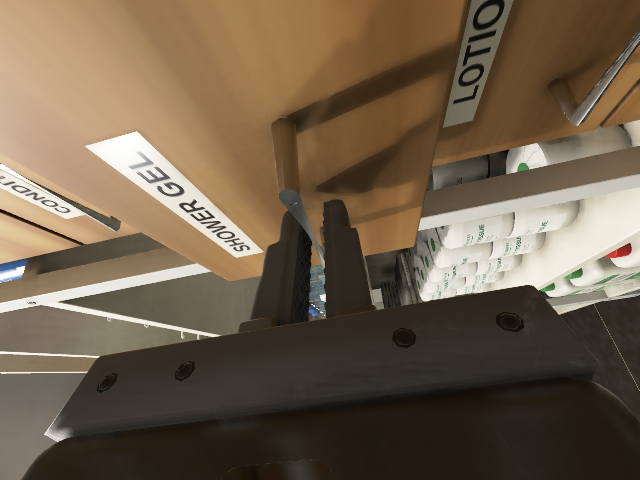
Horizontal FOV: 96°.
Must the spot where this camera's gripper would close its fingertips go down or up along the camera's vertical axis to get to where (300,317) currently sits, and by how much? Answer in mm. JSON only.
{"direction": "down", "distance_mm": 38}

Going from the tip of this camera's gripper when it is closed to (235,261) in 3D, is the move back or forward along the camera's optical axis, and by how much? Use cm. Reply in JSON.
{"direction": "forward", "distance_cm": 6.8}

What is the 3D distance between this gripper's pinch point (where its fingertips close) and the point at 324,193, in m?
0.015

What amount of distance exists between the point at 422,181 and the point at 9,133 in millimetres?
171

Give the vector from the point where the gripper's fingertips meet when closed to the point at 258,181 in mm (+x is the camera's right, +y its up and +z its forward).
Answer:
(-28, 17, -15)

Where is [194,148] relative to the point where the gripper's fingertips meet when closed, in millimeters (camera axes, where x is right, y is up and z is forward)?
(-49, 26, -39)

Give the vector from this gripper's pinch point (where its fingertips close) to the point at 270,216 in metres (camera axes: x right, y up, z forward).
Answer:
(-0.027, 0.003, 0.015)

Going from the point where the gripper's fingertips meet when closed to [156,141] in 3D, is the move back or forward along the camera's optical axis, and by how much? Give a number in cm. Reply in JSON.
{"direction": "back", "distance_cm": 4.4}

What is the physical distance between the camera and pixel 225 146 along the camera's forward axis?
0.382 ft

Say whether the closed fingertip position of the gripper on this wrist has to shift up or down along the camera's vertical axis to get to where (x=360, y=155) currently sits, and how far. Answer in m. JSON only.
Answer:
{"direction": "up", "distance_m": 0.028}

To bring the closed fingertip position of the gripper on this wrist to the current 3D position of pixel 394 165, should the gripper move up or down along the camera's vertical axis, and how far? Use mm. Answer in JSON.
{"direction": "up", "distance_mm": 25}

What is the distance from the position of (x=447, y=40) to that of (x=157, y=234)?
16.9 cm

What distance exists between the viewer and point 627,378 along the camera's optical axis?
3.523 ft

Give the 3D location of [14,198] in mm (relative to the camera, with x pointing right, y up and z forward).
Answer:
(-250, 34, 237)

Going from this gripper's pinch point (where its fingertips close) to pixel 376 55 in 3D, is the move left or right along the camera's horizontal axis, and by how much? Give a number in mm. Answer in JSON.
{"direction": "right", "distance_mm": 19}

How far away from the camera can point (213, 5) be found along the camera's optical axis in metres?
0.074

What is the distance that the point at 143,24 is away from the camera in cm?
7.6

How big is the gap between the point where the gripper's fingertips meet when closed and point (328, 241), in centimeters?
3.8

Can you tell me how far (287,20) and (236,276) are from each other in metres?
0.206

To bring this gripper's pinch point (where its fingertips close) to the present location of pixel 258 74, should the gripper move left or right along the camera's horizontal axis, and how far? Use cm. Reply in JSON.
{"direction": "left", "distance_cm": 1.8}
